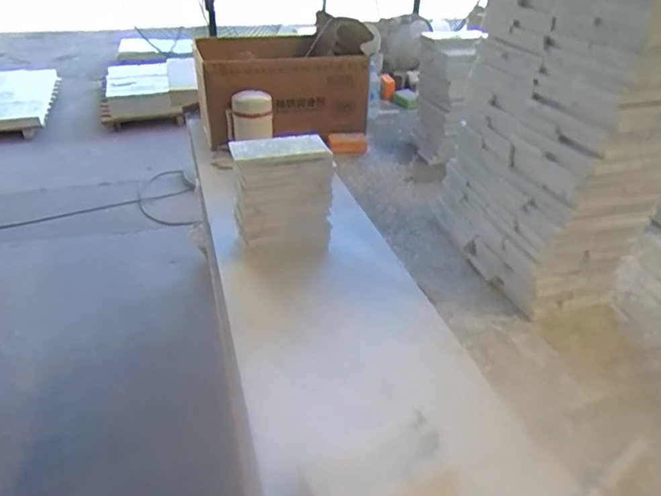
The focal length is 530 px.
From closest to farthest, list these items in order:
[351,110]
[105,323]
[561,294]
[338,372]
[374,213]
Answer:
[338,372] → [561,294] → [374,213] → [351,110] → [105,323]

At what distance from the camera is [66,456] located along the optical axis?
1.525 metres

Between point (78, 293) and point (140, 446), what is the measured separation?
2.774 ft

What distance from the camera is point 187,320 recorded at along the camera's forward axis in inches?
79.15

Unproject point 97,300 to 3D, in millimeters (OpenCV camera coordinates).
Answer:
(-938, 212, 2123)

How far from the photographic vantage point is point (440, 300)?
845mm

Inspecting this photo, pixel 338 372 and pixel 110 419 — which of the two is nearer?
pixel 338 372

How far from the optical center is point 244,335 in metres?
0.765

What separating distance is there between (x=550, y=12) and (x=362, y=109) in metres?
0.691

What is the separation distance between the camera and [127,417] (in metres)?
1.666

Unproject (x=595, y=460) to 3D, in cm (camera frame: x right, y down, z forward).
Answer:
(29.1, 23.3, 59.3)

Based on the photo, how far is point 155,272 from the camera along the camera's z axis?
2.273 metres

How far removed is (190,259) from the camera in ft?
7.522

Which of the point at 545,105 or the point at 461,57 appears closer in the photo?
the point at 545,105

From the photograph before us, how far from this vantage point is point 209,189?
1.173 metres

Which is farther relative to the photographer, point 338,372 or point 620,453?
point 338,372

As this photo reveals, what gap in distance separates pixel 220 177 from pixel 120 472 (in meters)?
0.902

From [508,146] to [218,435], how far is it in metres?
1.162

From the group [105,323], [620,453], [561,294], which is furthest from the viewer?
[105,323]

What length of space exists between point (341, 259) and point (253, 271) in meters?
0.153

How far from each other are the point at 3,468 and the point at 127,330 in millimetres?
631

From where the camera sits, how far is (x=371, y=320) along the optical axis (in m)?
0.795

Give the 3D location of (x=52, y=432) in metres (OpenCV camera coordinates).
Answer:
(-0.834, 0.552, 1.589)
